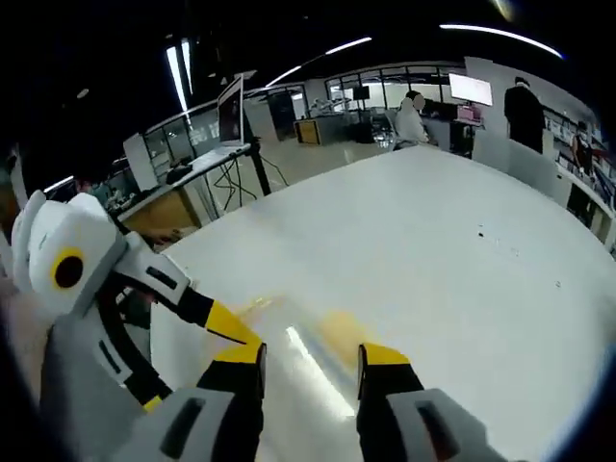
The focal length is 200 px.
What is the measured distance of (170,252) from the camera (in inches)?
16.82

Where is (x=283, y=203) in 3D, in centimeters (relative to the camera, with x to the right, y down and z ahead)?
(-6.6, -10.4, 50.6)

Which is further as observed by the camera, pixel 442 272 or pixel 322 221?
pixel 322 221

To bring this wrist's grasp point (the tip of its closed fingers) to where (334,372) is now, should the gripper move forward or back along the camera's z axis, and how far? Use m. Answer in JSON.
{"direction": "forward", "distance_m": 0.049}

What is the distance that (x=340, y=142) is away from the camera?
4.076 meters

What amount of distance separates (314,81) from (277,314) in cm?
643.3

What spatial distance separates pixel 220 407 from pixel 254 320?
0.701 feet

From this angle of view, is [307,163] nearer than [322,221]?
No

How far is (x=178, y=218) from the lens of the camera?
1470 millimetres

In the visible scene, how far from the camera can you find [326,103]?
3.958 meters

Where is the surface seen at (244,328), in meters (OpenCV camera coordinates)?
(-0.043, 0.057, 0.123)

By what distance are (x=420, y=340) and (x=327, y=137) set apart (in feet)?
14.590

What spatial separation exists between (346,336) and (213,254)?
306mm

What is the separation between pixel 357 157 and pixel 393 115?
3.969 feet

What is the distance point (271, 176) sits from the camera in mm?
2849

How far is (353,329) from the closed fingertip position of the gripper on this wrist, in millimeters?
103

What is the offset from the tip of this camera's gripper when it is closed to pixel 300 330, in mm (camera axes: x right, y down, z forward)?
(-21, 47, 97)

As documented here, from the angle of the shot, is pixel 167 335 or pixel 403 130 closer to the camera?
pixel 167 335

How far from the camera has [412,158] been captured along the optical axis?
0.682 metres

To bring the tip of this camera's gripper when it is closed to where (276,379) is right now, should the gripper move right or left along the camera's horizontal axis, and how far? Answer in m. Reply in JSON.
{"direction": "left", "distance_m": 0.046}

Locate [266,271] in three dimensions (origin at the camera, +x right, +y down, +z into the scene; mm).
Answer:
(-69, 44, 315)

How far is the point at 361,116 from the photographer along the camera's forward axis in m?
3.779

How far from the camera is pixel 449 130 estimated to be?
2.465 m

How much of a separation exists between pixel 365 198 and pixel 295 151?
13.260ft

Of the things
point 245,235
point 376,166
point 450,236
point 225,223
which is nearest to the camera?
point 450,236

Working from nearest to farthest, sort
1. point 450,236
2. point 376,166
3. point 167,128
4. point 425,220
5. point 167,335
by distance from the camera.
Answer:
point 167,335 → point 450,236 → point 425,220 → point 376,166 → point 167,128

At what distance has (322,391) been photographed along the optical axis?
162mm
